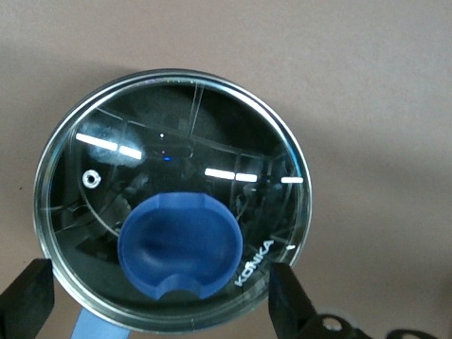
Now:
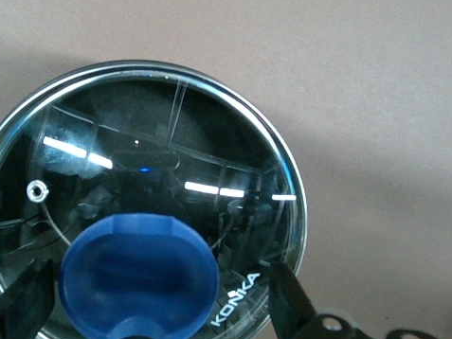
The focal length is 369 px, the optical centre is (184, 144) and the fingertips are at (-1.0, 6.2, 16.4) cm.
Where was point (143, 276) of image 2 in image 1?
[182, 242]
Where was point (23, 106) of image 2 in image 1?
[75, 111]
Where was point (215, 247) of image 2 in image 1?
[238, 220]
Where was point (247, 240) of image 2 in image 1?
[261, 216]
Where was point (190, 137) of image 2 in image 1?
[209, 130]
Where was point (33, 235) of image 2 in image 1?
[74, 218]
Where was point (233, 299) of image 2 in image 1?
[252, 263]
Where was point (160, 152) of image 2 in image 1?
[183, 144]
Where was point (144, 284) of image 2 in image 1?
[183, 248]
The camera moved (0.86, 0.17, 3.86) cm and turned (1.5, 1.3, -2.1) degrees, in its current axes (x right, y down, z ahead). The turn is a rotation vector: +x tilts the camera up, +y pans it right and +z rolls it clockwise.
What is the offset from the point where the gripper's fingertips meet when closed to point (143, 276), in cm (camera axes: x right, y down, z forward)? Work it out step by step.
In image 1: (182, 242)
Lens distortion: small
Without the rotation = (182, 242) rotated by (-1.5, -1.3, 2.1) degrees = (170, 252)
Parallax in x = 170 − 143 = 27 px
Pixels from centre = 170 − 184 = -14 px
Depth = (focal length × move right − pixels from centre × move ahead) / parallax = (369 × 0.86 − (-14) × 3.86) / 27 = (317.34 − (-54.04)) / 27 = 371.38 / 27 = 13.8 cm
Right of the camera = (x − centre x) × depth / focal length = (143 − 184) × 13.8 / 369 = -1.5 cm
Down from the camera = (y − centre y) × depth / focal length = (276 − 144) × 13.8 / 369 = 4.9 cm
From the fingertips = (right, down, depth) − fingertips = (-1.5, 4.9, 13.8) − (-1.0, 6.2, 16.4) = (-0.5, -1.3, -2.6) cm
Between the fingers? maybe
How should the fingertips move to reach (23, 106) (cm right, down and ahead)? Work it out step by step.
In image 1: (75, 111)
Lens distortion: small
Without the rotation = (75, 111) rotated by (-1.5, -1.3, 2.1) degrees = (67, 116)
Parallax in x = 67 − 23 = 44 px
Pixels from centre = 67 − 184 = -117 px
Depth = (focal length × move right − pixels from centre × move ahead) / parallax = (369 × 0.86 − (-117) × 3.86) / 44 = (317.34 − (-451.62)) / 44 = 768.96 / 44 = 17.5 cm
Right of the camera = (x − centre x) × depth / focal length = (23 − 184) × 17.5 / 369 = -7.6 cm
Down from the camera = (y − centre y) × depth / focal length = (106 − 144) × 17.5 / 369 = -1.8 cm
From the fingertips = (right, down, depth) − fingertips = (-7.6, -1.8, 17.5) − (-1.0, 6.2, 16.4) = (-6.6, -8.0, 1.1) cm
Between the fingers? no
